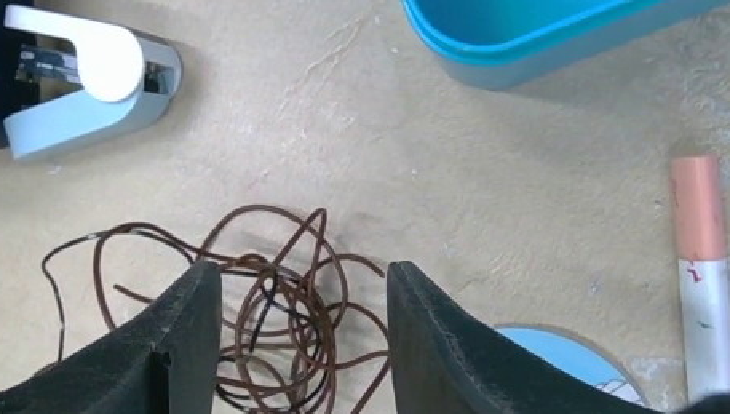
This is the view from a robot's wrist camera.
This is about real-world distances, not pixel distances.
Prompt: Tell me the distance between pixel [480, 72] and pixel [34, 331]. Round it.
Response: 20 cm

Prompt: What's the distance between pixel [459, 144] and pixel [101, 395]? Round it.
Response: 17 cm

Prompt: Estimate the camera's range to pixel [686, 392]. Round it.
Response: 22 cm

Prompt: how far away is pixel [208, 101] from pixel [686, 392]
Round it.
Response: 18 cm

Prompt: Find the depth of pixel [101, 395]. Round it.
Response: 7 cm

Prompt: How far away from the viewer does pixel [535, 248] sit? Round it.
Response: 23 cm

Prompt: How far away from the viewer does pixel [480, 72] sit? Round it.
Response: 20 cm

